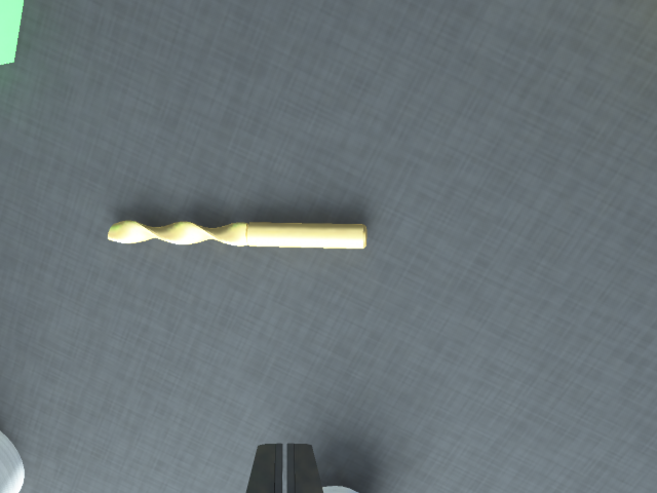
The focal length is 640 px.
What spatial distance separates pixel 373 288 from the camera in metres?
0.237

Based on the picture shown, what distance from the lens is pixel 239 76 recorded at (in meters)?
0.215

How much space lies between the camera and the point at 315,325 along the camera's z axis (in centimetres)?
24.6

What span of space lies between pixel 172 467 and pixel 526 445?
14.9 centimetres

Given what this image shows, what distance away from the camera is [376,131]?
0.217 metres

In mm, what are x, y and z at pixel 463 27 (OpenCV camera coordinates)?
(42, -68, 202)

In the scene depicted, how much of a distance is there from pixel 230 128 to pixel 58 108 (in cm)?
6.4

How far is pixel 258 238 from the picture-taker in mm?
226

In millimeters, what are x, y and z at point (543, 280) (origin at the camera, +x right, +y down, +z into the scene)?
(75, 12, 228)

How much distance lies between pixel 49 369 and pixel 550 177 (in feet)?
0.698

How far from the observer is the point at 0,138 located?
23.3 centimetres

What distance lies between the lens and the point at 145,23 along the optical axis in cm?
21.2

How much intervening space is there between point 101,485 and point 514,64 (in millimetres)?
247

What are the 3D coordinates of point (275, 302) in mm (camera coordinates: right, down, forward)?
(-20, 21, 244)

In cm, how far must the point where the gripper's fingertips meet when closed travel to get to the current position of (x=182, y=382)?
12.9

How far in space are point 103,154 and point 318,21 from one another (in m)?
0.091

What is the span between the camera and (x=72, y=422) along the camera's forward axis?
27.8 cm

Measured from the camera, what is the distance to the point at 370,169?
0.221 m
